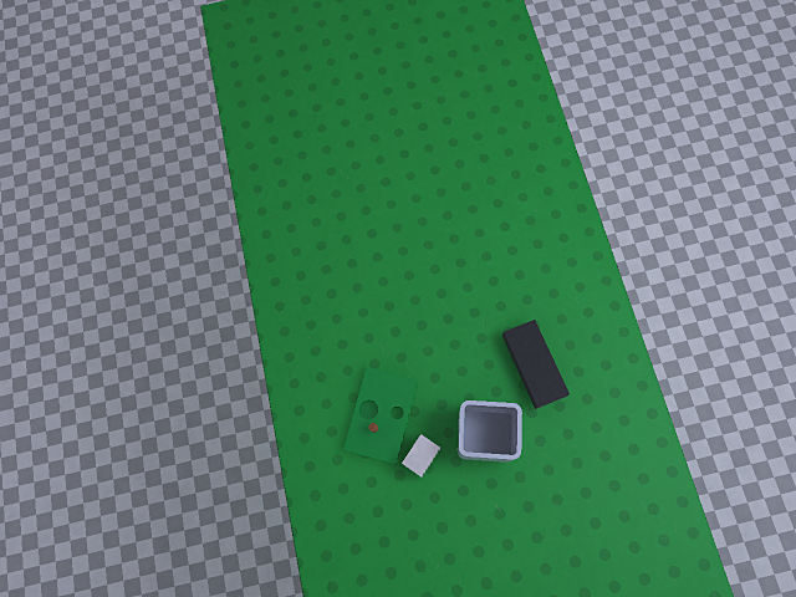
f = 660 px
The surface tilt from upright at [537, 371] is 90°.
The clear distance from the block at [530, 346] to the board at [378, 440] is 156 millimetres.
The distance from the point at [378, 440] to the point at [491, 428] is 180 millimetres.
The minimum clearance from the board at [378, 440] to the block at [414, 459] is 10 millimetres.
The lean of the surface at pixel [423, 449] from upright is 90°.
